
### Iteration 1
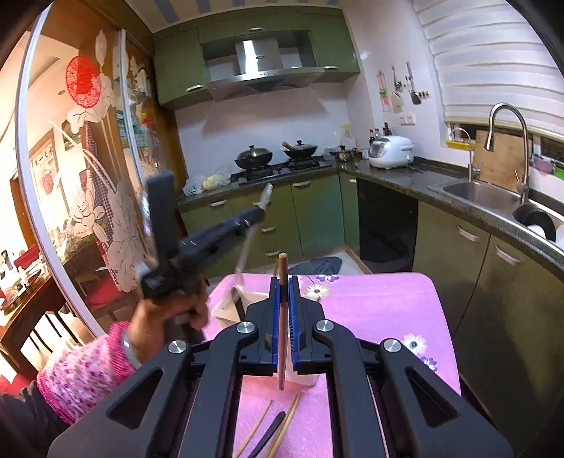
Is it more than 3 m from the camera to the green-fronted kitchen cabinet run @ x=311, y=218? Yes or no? No.

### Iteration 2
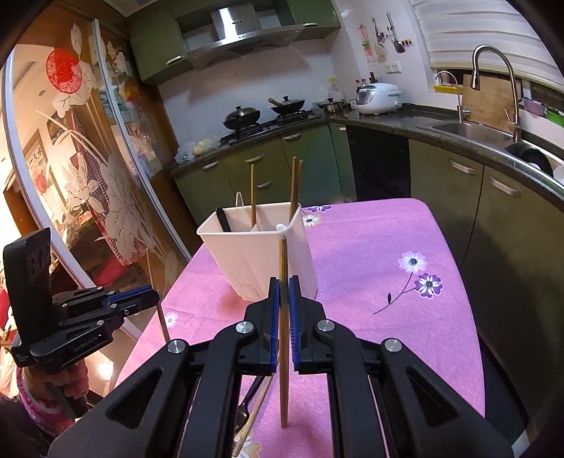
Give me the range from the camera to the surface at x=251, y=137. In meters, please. ~1.51 m.
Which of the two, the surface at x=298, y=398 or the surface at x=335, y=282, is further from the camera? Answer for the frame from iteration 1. The surface at x=335, y=282.
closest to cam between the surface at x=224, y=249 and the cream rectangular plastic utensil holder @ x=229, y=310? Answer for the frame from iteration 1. The surface at x=224, y=249.
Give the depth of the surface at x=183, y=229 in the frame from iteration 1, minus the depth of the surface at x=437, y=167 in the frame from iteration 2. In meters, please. 0.92 m.
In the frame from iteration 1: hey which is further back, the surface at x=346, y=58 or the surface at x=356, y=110 The surface at x=356, y=110.
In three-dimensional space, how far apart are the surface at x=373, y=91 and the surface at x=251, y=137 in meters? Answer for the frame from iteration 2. ~0.93 m.
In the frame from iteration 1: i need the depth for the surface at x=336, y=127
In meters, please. ~2.01 m.
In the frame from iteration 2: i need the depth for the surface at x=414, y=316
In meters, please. ~0.25 m.
